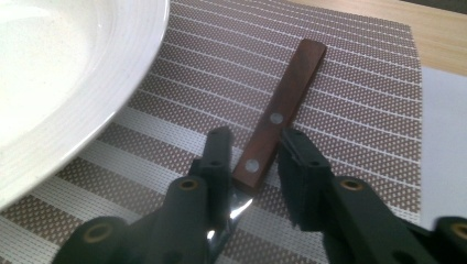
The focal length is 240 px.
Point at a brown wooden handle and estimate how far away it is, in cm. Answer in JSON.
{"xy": [257, 158], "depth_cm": 9.9}
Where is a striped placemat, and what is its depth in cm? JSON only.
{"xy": [205, 90], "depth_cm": 13.2}
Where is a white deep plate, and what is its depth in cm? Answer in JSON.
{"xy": [79, 45], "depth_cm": 13.4}
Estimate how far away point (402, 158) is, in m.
0.114
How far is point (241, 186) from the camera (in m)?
0.102
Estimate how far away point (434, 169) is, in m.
0.111
